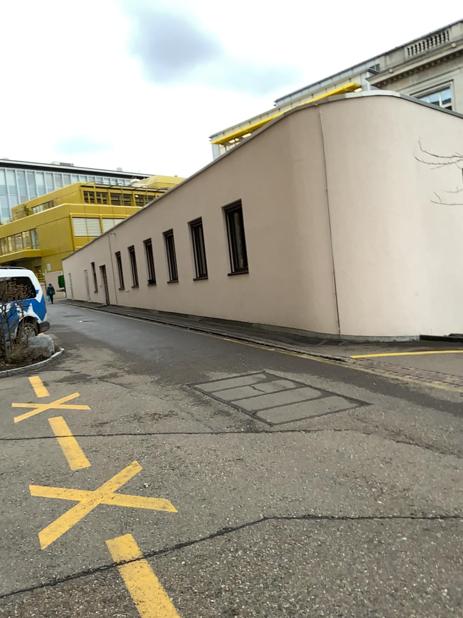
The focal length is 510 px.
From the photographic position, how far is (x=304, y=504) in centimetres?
309

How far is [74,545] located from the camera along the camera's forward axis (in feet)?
9.06

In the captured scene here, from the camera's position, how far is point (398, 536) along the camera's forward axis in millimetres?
2688

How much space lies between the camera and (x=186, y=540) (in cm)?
275

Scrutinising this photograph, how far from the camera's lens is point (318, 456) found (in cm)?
385

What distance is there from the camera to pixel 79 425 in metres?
4.95

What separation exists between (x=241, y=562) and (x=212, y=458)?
1423 mm

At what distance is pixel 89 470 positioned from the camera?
380cm

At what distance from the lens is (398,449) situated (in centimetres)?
388

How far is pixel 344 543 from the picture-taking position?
264cm

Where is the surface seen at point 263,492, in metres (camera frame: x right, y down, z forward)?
(0.21, 1.22, 3.30)

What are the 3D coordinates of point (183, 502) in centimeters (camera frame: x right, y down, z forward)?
(-30, 126, 322)

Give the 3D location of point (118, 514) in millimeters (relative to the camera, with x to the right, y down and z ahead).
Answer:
(-663, 1251, 3025)

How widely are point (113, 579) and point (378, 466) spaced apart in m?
1.96
